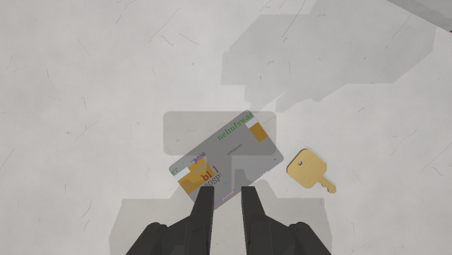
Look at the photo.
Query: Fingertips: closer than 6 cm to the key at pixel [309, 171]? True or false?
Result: false
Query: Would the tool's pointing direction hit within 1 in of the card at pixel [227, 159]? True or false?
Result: true
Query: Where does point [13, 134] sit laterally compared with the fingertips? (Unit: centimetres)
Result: That's 18.2 cm to the left.
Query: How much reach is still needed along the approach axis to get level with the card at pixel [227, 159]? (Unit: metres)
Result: I'd say 0.075 m.
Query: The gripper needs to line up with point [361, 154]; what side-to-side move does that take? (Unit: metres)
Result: Around 0.116 m to the right.
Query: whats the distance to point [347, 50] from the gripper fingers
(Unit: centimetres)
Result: Something like 15.6 cm.
